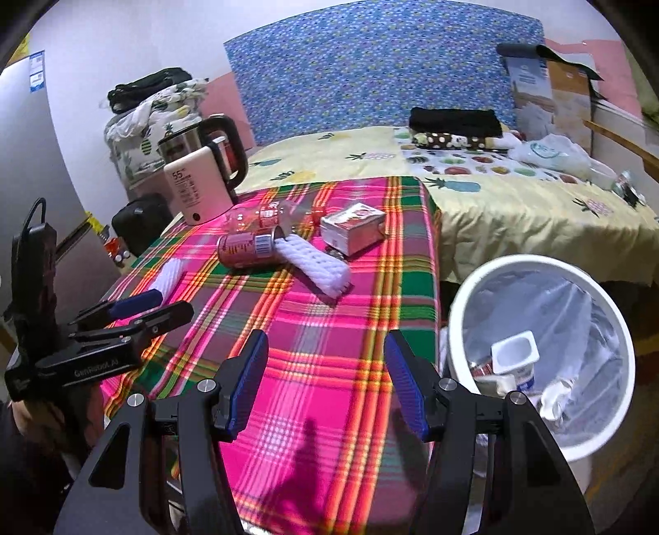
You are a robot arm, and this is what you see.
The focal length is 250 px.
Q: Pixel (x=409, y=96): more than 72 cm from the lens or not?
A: Yes
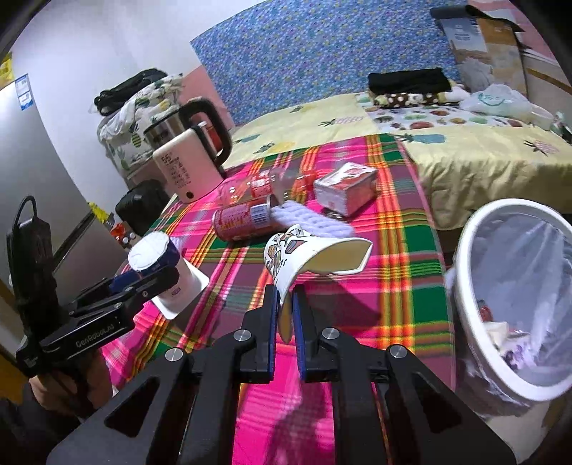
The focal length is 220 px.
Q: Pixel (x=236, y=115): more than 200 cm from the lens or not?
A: No
